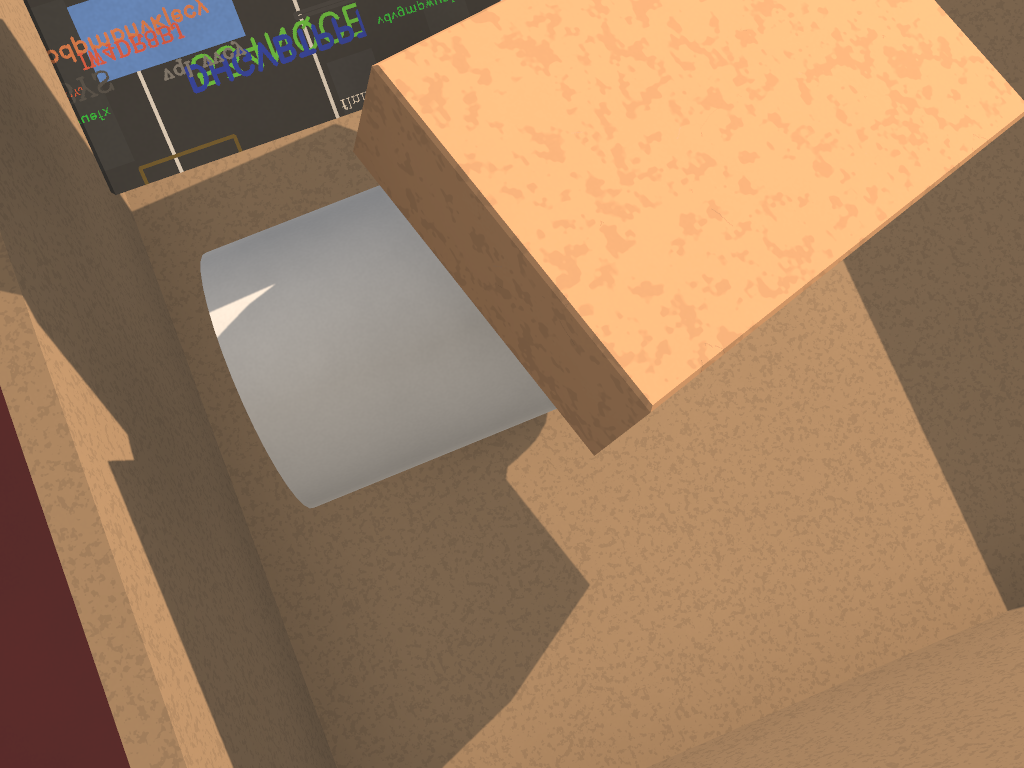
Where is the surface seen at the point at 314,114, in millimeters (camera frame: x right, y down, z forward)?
(-41, -56, 207)

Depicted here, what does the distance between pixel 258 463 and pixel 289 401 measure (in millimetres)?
105

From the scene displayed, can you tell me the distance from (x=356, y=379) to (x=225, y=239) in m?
0.132

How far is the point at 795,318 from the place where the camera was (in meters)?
0.332

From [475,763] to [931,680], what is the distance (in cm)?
13.8

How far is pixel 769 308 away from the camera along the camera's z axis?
0.623ft

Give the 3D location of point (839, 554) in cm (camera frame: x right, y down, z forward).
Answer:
(10.6, 5.5, 32.1)

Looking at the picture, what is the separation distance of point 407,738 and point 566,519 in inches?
3.35

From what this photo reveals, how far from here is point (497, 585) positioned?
12.55 inches

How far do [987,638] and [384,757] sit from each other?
0.618ft

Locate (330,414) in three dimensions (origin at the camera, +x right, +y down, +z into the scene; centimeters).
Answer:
(-4.2, 0.7, 22.9)

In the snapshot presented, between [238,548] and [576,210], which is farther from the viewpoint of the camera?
[238,548]

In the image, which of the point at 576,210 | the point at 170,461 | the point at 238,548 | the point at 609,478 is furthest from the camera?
the point at 609,478

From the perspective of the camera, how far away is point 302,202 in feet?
1.104

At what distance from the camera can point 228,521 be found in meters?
0.300

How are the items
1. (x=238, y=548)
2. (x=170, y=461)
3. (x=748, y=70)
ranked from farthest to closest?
(x=238, y=548)
(x=170, y=461)
(x=748, y=70)

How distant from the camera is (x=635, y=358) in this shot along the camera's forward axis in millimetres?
179

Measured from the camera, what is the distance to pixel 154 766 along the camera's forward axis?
7.81 inches

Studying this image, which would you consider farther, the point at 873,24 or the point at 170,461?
the point at 170,461

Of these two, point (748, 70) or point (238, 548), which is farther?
point (238, 548)

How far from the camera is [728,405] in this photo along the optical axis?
1.075ft

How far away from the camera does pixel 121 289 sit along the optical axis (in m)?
0.287

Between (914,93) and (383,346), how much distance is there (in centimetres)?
13.1
